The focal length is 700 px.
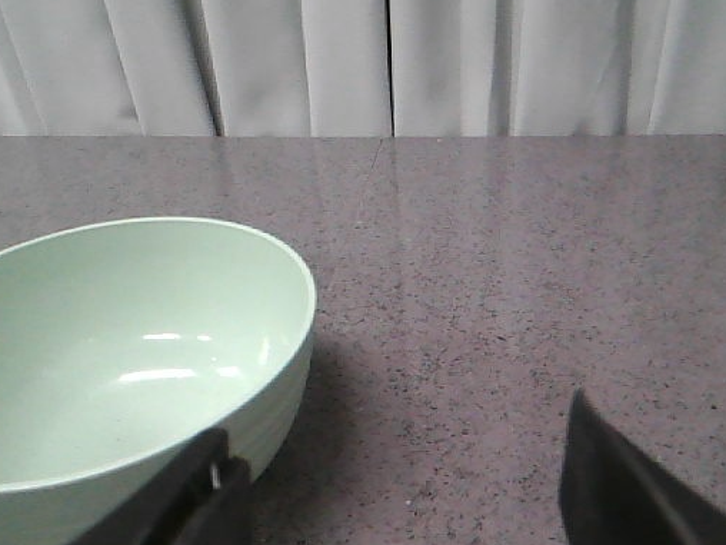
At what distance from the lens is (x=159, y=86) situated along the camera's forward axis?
0.775 meters

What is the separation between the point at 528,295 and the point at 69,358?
0.964ft

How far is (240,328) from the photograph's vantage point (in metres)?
0.403

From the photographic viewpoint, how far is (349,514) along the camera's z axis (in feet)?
1.107

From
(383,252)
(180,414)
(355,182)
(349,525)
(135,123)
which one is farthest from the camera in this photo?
(135,123)

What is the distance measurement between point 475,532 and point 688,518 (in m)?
0.261

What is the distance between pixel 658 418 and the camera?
14.84 inches

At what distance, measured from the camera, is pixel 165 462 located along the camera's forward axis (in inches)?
9.83

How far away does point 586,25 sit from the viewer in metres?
0.676

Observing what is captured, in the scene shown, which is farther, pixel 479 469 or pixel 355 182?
pixel 355 182

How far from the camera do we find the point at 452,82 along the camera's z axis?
0.734 metres

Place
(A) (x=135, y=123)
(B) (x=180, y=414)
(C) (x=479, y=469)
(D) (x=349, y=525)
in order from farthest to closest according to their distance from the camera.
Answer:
(A) (x=135, y=123) > (B) (x=180, y=414) > (C) (x=479, y=469) > (D) (x=349, y=525)

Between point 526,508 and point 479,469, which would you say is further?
point 479,469

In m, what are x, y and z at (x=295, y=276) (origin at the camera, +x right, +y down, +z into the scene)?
(-0.034, 0.002, 0.351)

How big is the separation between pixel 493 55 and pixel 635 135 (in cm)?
16.9

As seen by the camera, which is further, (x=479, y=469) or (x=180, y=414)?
(x=180, y=414)

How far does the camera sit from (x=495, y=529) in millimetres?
324

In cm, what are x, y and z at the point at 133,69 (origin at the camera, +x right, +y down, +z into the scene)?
(-24.4, -21.6, 76.7)

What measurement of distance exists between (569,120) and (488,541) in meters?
0.524

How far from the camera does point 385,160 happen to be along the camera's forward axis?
0.711 meters

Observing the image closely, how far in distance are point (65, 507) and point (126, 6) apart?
2.003 ft

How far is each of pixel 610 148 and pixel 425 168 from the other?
190 millimetres

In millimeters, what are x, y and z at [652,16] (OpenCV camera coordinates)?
(276, -244, 670)
